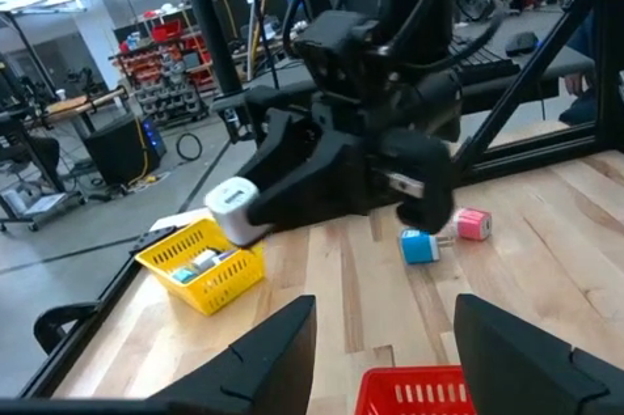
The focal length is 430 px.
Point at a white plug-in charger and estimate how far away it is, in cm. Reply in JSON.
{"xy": [228, 200], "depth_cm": 25.5}
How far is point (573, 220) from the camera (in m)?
0.466
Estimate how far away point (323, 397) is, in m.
0.346
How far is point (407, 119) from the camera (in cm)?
30.2
